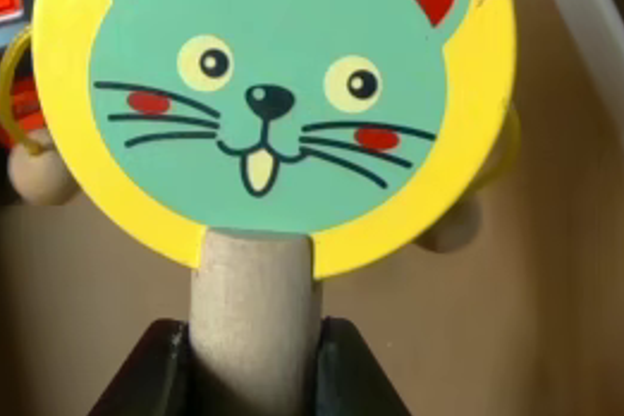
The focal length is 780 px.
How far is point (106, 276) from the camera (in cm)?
21.5
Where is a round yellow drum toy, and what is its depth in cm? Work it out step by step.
Pixel: (271, 51)
Edges: (34, 18), (515, 55)
Apparent span = √((515 - 34)² + (55 - 18)²) = 482 px
Real span ≈ 5.2 cm
Depth = focal length · real span / apparent span = 780 · 5.2 / 482 = 8.4 cm
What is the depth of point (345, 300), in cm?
20.9
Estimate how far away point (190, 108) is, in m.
0.086
